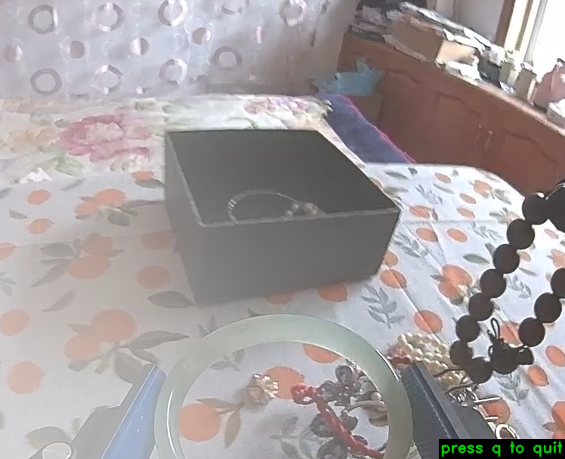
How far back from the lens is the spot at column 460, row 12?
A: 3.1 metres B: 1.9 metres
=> B
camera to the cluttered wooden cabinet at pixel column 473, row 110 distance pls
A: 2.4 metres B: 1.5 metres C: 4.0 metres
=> B
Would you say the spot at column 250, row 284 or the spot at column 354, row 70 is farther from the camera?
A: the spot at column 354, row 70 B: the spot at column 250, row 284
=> A
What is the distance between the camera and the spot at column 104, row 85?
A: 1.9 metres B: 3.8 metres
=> A
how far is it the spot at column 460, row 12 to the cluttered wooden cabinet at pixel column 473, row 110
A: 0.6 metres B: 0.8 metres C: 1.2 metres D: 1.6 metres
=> B
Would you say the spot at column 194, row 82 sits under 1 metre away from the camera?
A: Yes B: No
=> B
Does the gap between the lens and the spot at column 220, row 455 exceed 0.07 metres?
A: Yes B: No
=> A
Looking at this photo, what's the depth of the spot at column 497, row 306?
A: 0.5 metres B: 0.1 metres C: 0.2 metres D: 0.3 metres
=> D
